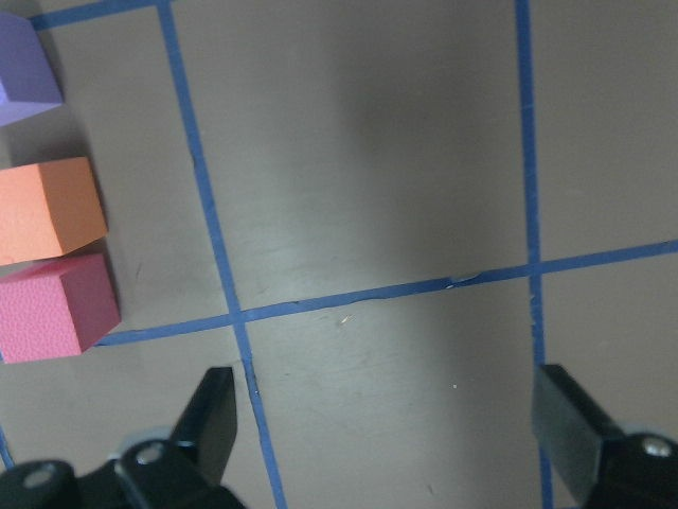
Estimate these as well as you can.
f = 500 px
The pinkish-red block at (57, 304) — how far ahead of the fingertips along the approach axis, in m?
I'd say 0.172 m.

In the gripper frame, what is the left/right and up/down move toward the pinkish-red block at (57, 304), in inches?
Move 8.4 in to the left and 1.3 in down.

